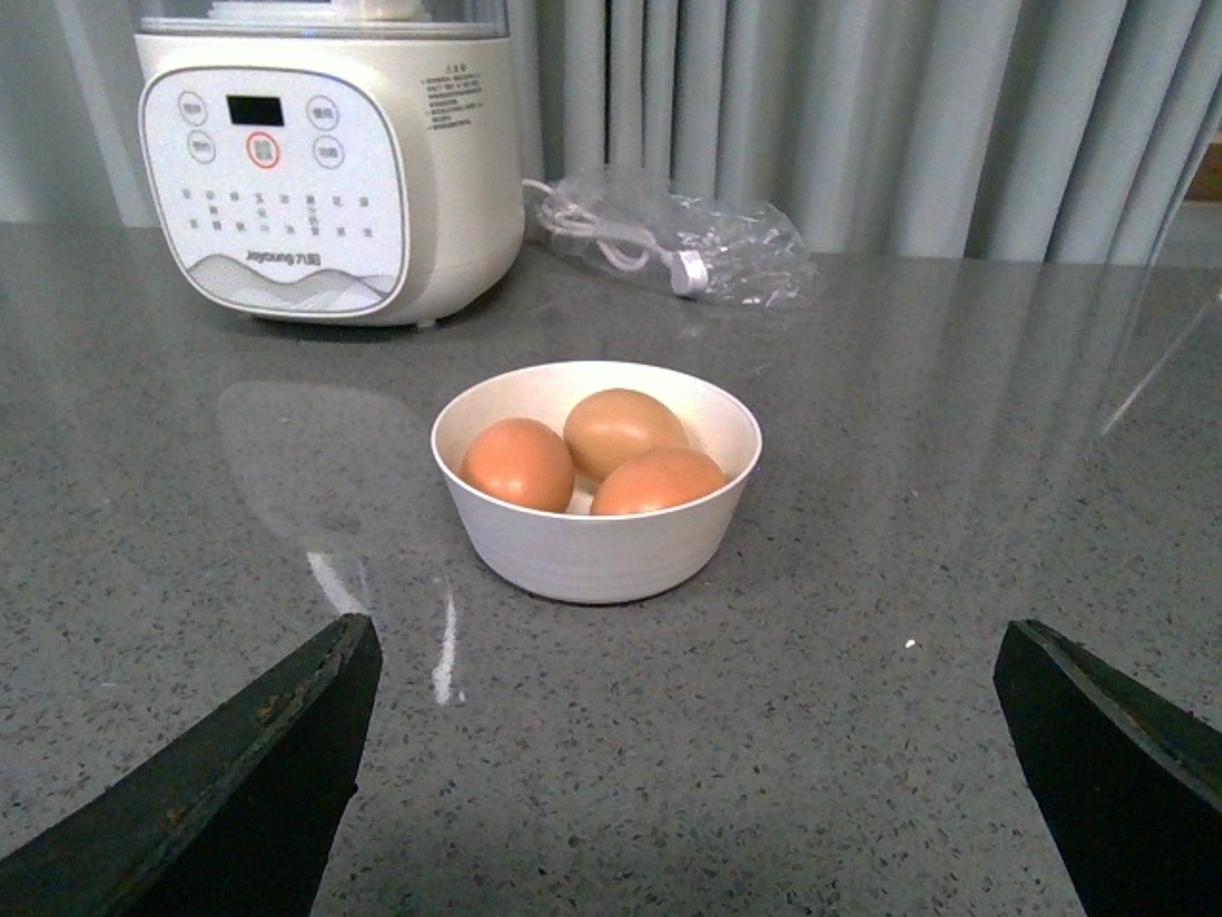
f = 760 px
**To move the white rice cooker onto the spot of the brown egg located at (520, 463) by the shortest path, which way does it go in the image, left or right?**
Right

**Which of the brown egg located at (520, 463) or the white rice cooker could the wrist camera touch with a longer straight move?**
The white rice cooker

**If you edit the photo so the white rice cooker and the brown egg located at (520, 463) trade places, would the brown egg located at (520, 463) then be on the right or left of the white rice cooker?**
Left

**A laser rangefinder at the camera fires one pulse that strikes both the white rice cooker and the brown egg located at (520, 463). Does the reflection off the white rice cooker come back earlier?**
No

